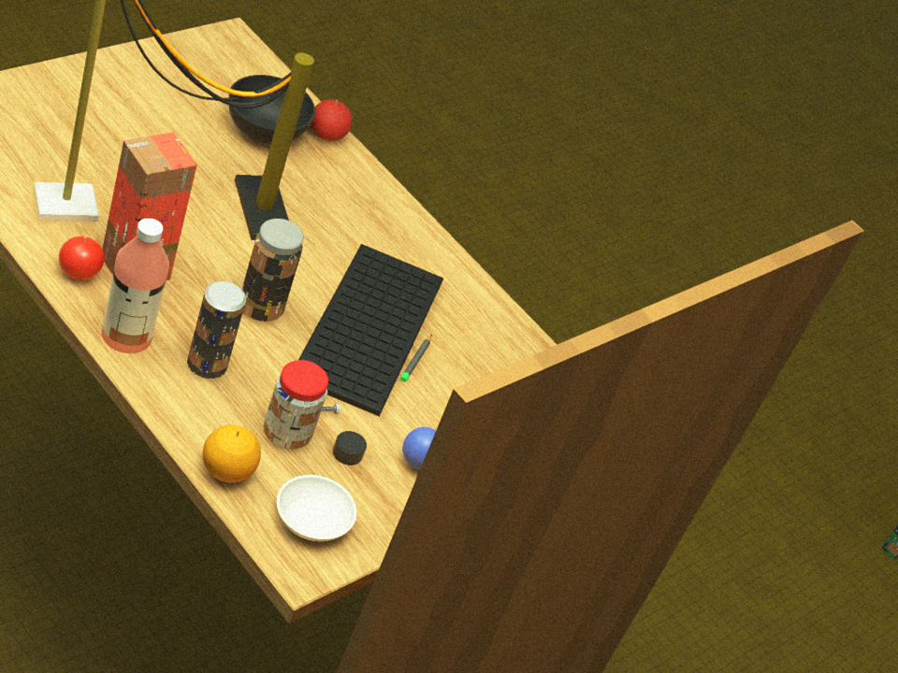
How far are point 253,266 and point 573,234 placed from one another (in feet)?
6.295

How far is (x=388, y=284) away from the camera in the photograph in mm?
2473

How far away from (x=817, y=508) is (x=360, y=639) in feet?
6.501

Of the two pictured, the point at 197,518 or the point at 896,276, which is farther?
the point at 896,276

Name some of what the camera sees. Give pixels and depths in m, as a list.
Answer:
- keyboard (370, 327): 2.398 m
- jar (296, 404): 2.160 m

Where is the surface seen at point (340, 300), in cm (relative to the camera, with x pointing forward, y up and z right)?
(242.0, 5.0, -15.0)

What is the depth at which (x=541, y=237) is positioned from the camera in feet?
13.446

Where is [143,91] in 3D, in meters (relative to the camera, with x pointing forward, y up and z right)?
(2.650, 0.373, -0.464)

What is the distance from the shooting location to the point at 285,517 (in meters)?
2.131

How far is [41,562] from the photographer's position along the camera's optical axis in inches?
120.63

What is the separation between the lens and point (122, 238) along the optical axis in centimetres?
230.2

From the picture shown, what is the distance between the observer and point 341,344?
7.743 ft

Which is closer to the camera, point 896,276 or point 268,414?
point 268,414

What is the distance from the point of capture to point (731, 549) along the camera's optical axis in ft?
11.671

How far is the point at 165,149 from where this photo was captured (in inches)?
88.30

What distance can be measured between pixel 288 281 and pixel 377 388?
186 mm

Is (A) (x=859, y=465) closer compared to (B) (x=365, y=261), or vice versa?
(B) (x=365, y=261)

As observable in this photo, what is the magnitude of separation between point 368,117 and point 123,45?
1.557m
